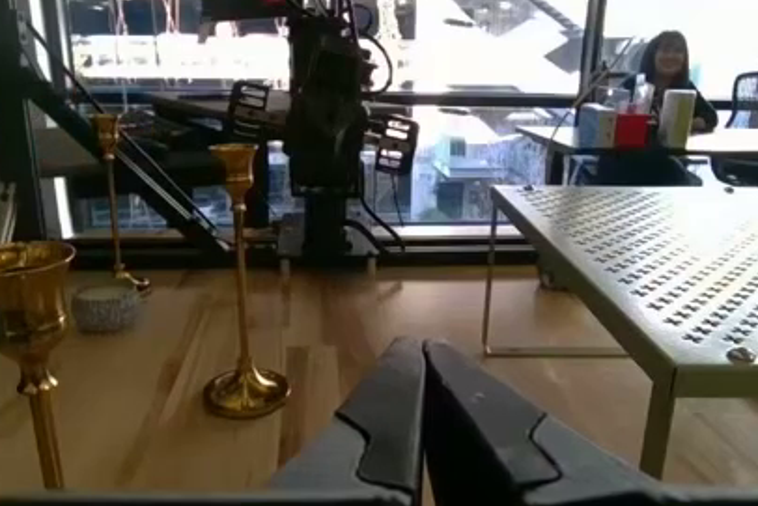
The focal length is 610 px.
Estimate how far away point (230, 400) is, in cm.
45.3
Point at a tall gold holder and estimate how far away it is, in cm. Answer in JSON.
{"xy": [245, 393], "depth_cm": 45.8}
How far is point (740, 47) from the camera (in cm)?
351.1
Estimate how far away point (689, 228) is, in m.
0.391
